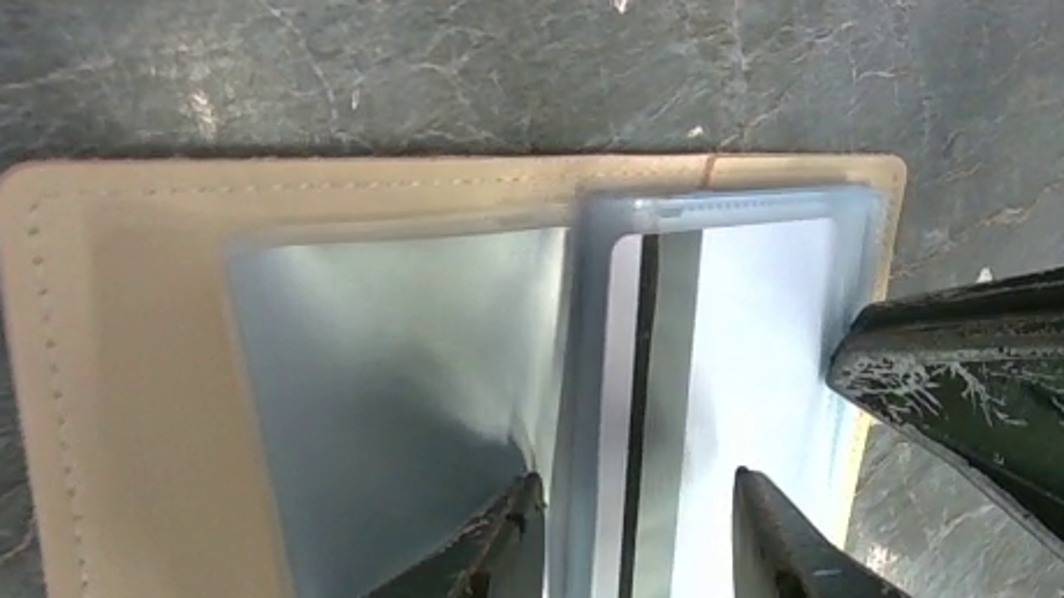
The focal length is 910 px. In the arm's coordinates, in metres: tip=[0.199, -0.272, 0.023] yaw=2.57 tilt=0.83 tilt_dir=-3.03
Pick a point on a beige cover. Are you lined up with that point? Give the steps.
Beige cover: pixel (161, 543)
Going straight down, the gripper lands at: (597, 476)
Offset right in the picture ≈ -0.066 m
Offset up in the picture ≈ 0.011 m (measured in the arm's xy plane; from this camera angle, the point appears below the landing spot)
Picture right, in the arm's axes = (cos(yaw), sin(yaw)) = (cos(2.57), sin(2.57)) = (-0.841, 0.541)
Picture up, in the arm's axes = (-sin(yaw), cos(yaw)) = (-0.541, -0.841)
Move = offset right × picture right + offset up × picture up = -0.066 × (-0.841, 0.541) + 0.011 × (-0.541, -0.841) = (0.050, -0.045) m
New position = tip + move = (0.199, -0.272) + (0.050, -0.045) = (0.249, -0.317) m
Distance to move = √(0.050² + (-0.045)²) = 0.067 m
Lined up (within 0.02 m)? 0.067 ≥ 0.02, so no
